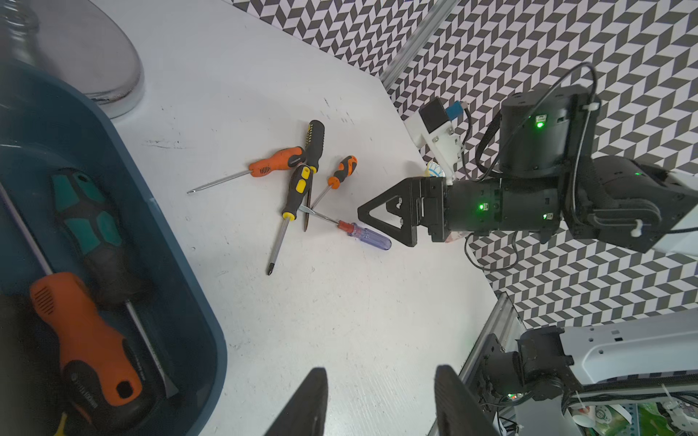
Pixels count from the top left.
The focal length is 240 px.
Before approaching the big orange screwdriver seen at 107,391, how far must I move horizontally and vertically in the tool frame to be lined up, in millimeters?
left: 150 mm and down: 51 mm
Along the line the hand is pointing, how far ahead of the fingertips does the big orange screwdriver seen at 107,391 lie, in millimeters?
24 mm
